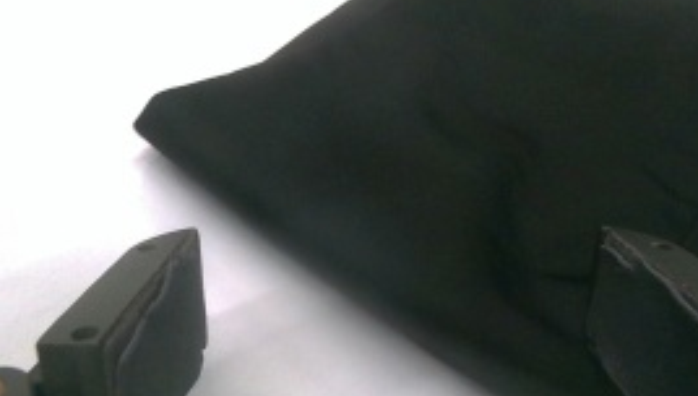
The camera is separated from the spot at column 141, row 285 by 7cm.
The distance of the spot at column 141, row 285 from the spot at column 610, row 204 is about 13cm.
The distance from the camera to the spot at column 610, row 204 is 15cm.
The camera depth at the spot at column 665, row 214 is 16cm.
Going straight from the spot at column 27, row 155 to the spot at column 506, row 267 covers 11cm.
Between the spot at column 266, row 84 and the spot at column 506, row 267, the one closer to the camera is the spot at column 506, row 267.
The z-distance from the camera to the spot at column 27, row 155 is 13cm.
